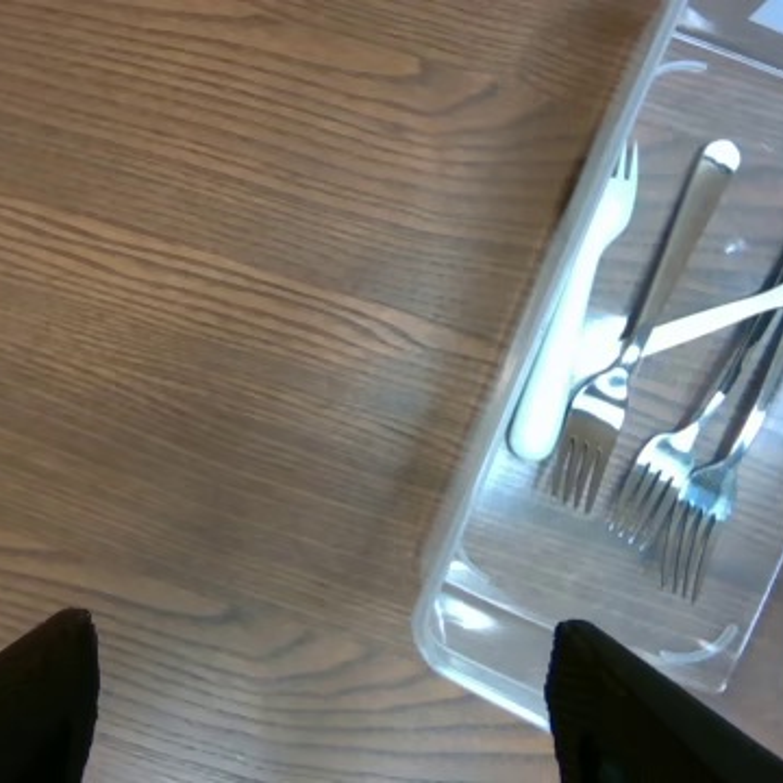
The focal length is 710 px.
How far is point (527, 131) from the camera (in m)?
0.343
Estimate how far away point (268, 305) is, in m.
0.346
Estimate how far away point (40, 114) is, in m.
0.350
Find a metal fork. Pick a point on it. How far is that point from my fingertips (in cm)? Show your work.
Where the fingertips would meet: pixel (319, 644), depth ~ 9.5 cm
Metal fork: pixel (597, 409), depth ~ 34.1 cm
Ahead = object depth - fingertip depth = 34.1 - 9.5 = 24.6 cm
Right of the fingertips ~ 13.2 cm
Down from the fingertips ~ -2.6 cm
Straight-line distance = sqrt(ahead**2 + right**2 + down**2) = sqrt(24.6**2 + 13.2**2 + (-2.6)**2) = 28.0 cm
